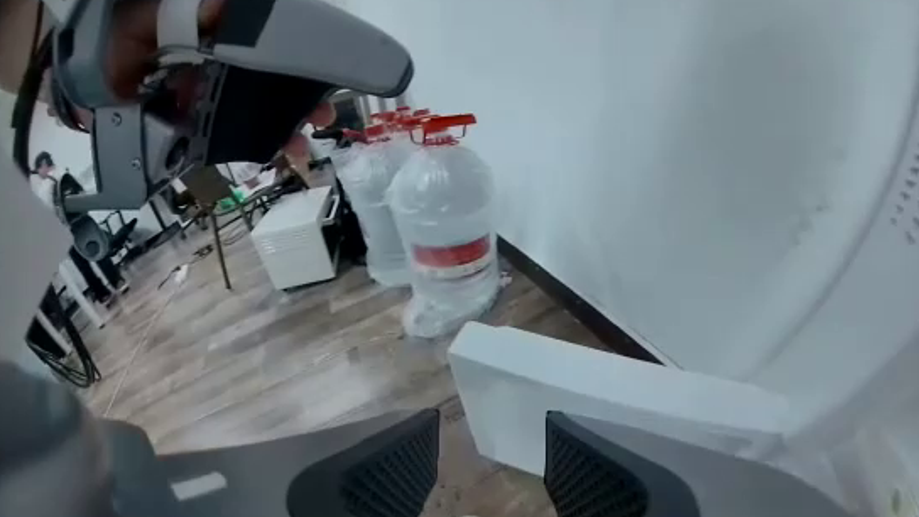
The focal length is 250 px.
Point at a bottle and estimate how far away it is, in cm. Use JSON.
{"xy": [441, 195], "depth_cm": 51.1}
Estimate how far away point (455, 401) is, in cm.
54.6
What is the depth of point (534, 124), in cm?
56.1
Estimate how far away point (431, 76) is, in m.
0.878
